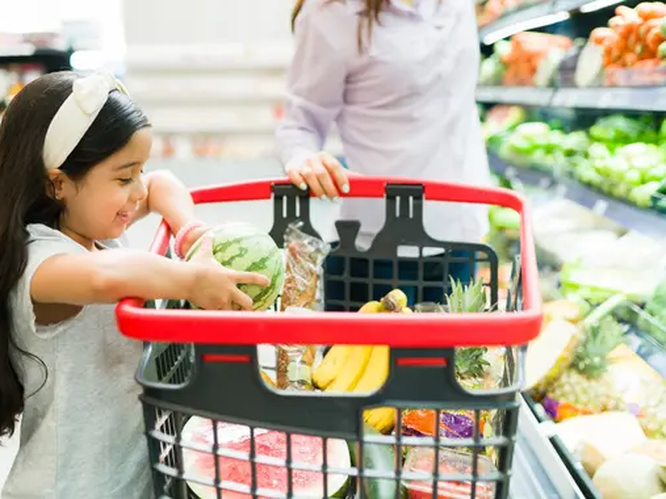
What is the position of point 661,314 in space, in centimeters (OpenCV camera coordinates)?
(95, 19, 226)

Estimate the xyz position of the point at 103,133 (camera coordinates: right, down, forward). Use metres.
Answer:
(-0.34, -0.17, 1.14)

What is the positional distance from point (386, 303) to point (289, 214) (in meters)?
0.32

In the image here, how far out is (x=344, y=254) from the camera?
54.9 inches

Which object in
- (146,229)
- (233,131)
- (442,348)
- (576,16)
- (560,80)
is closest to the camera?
(442,348)

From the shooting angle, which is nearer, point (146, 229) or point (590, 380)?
point (590, 380)

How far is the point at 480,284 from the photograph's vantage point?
4.12 feet

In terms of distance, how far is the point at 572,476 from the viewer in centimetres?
171

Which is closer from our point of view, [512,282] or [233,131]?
[512,282]

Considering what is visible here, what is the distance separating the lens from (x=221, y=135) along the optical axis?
297 inches

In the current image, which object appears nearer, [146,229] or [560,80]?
[560,80]

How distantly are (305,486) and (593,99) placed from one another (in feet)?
7.57

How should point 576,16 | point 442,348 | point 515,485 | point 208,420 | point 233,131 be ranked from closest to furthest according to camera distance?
point 442,348 → point 208,420 → point 515,485 → point 576,16 → point 233,131

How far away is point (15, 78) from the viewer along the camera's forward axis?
379 inches

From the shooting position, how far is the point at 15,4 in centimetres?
1113

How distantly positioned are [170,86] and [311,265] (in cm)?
616

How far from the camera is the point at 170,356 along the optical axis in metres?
1.08

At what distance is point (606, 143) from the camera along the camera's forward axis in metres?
3.35

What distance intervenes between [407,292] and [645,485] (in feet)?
2.25

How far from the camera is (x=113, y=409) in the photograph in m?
1.12

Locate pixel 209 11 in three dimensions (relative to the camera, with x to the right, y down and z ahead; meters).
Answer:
(-1.13, -2.18, 7.00)

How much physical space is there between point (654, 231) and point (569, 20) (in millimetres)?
2479

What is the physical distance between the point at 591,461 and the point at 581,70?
189 centimetres
